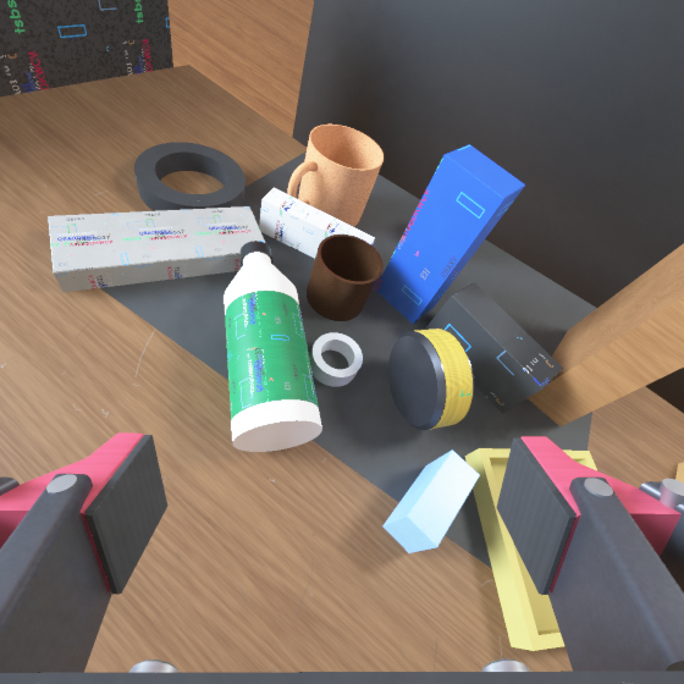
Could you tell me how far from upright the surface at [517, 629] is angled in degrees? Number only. 0
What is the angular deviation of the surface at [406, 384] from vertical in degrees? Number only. 0
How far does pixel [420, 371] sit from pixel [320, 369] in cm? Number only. 8.7
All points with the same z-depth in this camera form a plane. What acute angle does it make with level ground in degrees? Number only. 37
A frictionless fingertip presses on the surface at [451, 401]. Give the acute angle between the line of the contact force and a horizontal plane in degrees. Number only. 39
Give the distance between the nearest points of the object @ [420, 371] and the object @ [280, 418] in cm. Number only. 8.1
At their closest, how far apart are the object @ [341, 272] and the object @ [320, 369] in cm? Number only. 2.8
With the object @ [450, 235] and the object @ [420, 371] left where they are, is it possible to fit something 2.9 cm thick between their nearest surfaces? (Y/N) Y.
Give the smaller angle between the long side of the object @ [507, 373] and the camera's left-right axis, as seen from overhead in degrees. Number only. 51
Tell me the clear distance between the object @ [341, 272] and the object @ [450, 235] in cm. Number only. 1.8
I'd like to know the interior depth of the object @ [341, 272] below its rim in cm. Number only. 5.5
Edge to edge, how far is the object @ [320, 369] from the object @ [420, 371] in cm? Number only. 2.5
